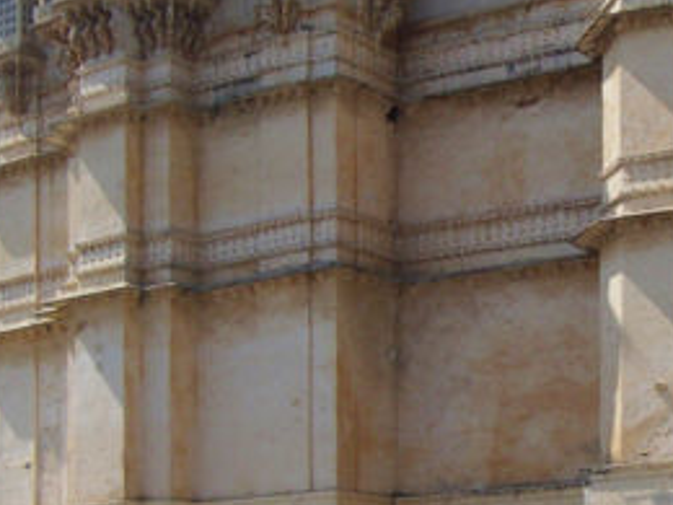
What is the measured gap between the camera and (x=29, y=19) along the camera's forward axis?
5865 centimetres

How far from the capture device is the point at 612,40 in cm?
4820

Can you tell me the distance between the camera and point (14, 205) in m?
58.1

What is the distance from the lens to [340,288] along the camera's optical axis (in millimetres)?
50953

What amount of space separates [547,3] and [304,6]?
4.05 m

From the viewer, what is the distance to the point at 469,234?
169ft

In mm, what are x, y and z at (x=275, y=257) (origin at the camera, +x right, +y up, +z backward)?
(-957, -80, -51839)

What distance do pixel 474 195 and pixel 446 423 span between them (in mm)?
3685

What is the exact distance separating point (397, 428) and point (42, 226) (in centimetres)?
895

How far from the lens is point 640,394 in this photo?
4661 centimetres

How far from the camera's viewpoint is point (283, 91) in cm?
5221

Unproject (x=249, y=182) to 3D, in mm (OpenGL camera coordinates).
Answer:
(-1395, 1138, -52862)

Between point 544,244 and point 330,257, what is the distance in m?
3.44

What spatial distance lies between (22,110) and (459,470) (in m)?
12.2

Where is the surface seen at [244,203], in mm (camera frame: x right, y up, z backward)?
(-1480, 802, -52903)

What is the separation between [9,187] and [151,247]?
5.71 m

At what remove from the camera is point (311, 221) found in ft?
169

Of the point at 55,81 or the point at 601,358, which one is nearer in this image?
the point at 601,358

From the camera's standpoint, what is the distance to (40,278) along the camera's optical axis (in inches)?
2249
